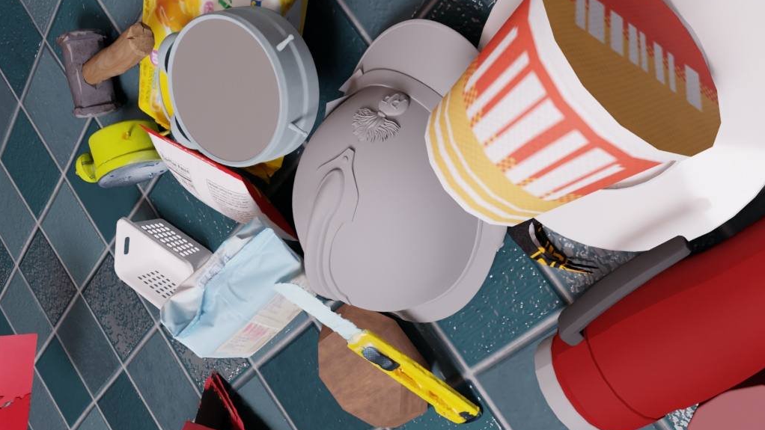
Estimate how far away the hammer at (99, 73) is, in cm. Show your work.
Opposite edges: (56, 42), (154, 42)
Real span across the view ≈ 9.6 cm
Span in the image = 154 - 56 = 98 px
Focal length ≈ 690 px
Depth = focal length · real span / span in the image = 690 · 9.6 / 98 = 67.6 cm
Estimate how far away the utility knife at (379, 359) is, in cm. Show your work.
Opposite edges: (283, 283), (472, 421)
Real span across the view ≈ 19.2 cm
Span in the image = √((472 - 283)² + (421 - 283)²) = 234 px
Depth = focal length · real span / span in the image = 690 · 19.2 / 234 = 56.6 cm
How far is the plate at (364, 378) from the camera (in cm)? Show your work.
Opposite edges: (373, 311), (373, 426)
Real span across the view ≈ 10.9 cm
Span in the image = 426 - 311 = 115 px
Depth = focal length · real span / span in the image = 690 · 10.9 / 115 = 65.4 cm
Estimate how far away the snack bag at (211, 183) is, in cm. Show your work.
Opposite edges: (155, 148), (296, 235)
Real span across the view ≈ 15.6 cm
Span in the image = √((296 - 155)² + (235 - 148)²) = 166 px
Depth = focal length · real span / span in the image = 690 · 15.6 / 166 = 64.8 cm
